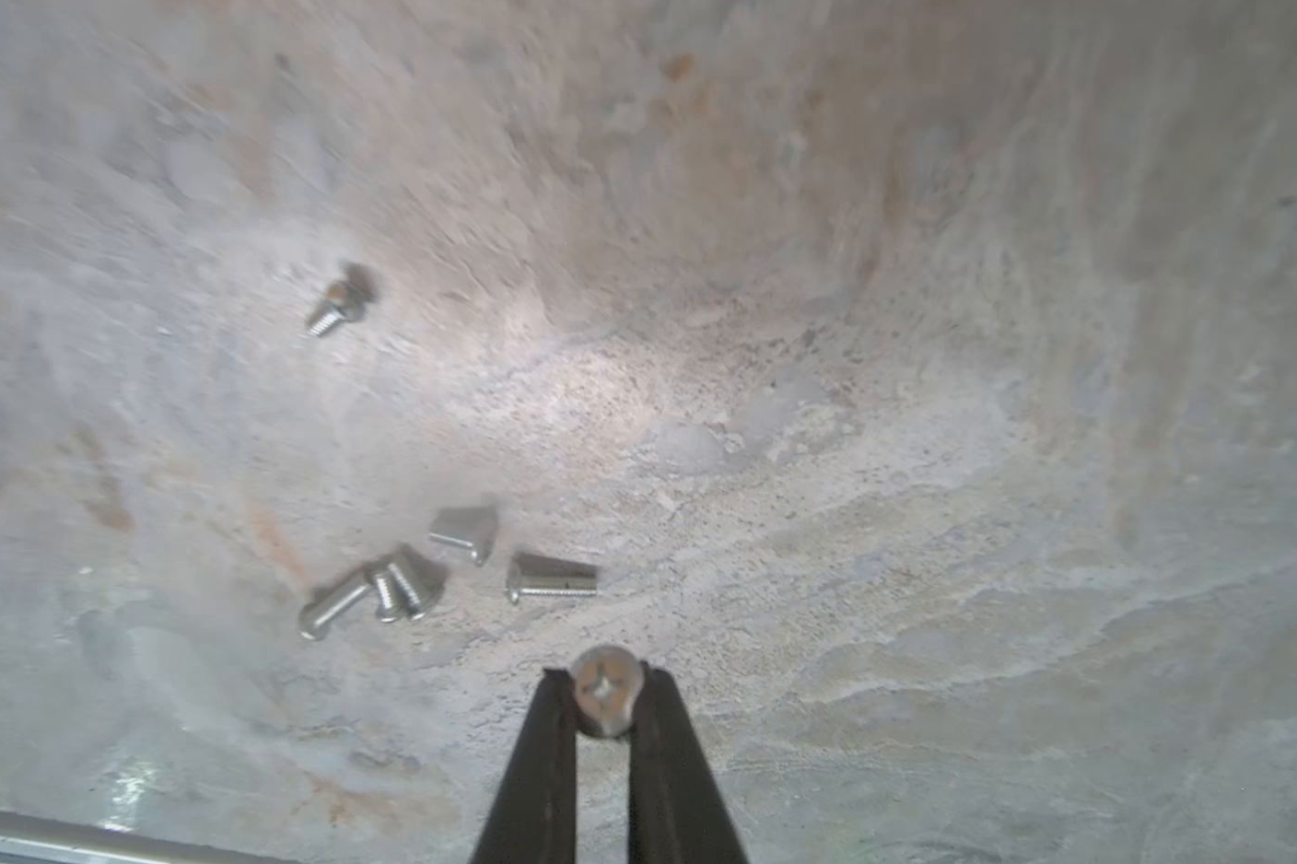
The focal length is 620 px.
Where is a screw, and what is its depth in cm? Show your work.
Location: (539, 575)
Edges: (507, 579), (596, 579)
Size in the image = 596 − 507 = 89 px
Actual size ≈ 2.3 cm
Depth = focal length × actual size / size in the image = 620 × 2.3 / 89 = 16.0 cm
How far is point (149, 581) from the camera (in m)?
0.17
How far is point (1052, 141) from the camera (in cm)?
12.1
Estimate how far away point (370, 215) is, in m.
0.13
